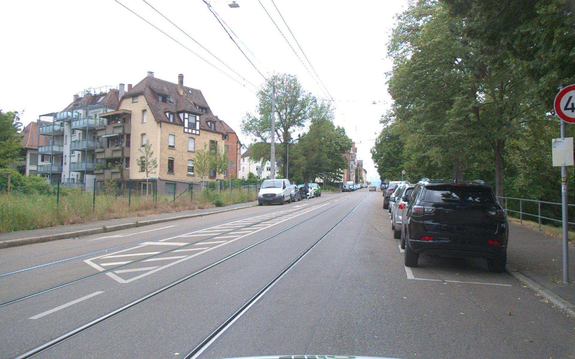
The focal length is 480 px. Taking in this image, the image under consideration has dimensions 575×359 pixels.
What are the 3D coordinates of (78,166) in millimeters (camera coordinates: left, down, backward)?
(30778, -1390, -69815)

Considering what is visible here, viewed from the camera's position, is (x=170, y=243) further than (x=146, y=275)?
Yes

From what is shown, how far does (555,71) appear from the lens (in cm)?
1072

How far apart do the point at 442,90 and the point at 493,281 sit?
1729 cm

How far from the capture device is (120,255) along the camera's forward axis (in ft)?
33.5

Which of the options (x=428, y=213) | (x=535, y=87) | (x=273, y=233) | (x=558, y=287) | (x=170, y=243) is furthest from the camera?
(x=273, y=233)

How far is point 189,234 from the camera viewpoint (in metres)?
14.5

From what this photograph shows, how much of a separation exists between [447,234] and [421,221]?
1.66 ft

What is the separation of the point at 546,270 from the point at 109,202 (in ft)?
55.1

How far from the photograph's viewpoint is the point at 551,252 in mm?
10647

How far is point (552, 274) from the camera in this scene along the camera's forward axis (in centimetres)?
815

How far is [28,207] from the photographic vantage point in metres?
15.5

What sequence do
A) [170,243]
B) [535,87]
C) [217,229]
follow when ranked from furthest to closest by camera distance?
1. [217,229]
2. [170,243]
3. [535,87]

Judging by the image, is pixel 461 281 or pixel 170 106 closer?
pixel 461 281

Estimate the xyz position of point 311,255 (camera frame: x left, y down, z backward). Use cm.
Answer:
(-39, 158, -1016)

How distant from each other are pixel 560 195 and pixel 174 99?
49.6m

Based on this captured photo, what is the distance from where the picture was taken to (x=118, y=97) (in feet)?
244

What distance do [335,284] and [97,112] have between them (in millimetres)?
72600

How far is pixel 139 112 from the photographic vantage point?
64.9 metres

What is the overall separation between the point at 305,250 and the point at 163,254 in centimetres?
312

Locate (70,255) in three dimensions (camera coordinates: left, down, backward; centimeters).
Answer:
(468, 160, -1021)

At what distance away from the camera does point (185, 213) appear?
79.5 feet

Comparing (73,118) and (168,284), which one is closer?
(168,284)
